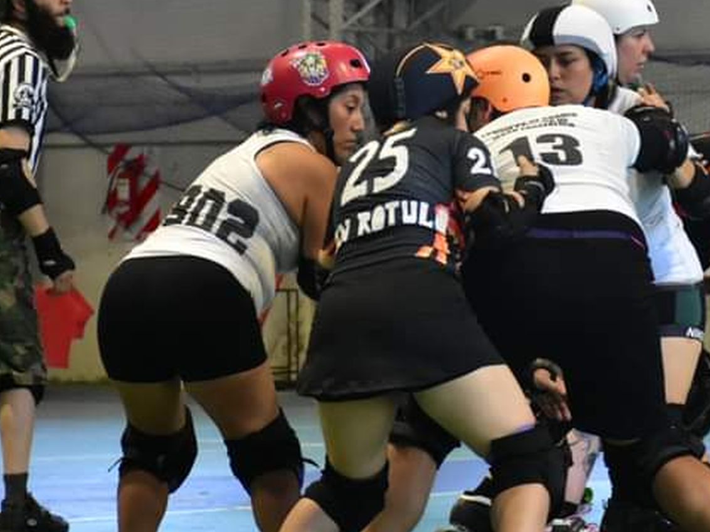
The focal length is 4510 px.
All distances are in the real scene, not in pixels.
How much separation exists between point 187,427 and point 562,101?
1.34 meters

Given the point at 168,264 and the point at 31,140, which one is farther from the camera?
the point at 31,140

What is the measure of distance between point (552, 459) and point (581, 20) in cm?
200

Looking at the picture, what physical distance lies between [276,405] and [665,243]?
2.15 m

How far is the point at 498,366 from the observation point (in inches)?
378

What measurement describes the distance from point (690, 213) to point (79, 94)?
31989mm

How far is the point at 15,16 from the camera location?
15.2 m

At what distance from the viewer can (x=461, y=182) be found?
31.9 ft

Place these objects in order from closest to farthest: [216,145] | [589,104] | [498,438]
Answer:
[498,438] < [589,104] < [216,145]

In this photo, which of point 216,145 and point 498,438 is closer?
point 498,438

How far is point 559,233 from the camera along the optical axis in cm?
1017

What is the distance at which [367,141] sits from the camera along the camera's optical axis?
10539 mm

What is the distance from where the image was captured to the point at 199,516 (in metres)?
17.5

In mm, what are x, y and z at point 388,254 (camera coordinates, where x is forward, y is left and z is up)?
(9661, -72, 26)

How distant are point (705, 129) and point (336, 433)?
29.0 metres

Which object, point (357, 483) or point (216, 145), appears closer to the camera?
point (357, 483)

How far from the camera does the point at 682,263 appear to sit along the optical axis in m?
12.8

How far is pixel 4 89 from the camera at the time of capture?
14.8 meters

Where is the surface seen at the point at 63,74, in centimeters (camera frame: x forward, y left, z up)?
(1528, 98, 65)

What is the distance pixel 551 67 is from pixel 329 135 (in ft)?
2.95

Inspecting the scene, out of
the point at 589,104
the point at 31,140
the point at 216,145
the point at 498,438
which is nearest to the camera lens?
the point at 498,438

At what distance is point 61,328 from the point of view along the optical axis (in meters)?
41.7

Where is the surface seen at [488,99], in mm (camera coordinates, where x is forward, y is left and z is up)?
(10943, -325, 404)
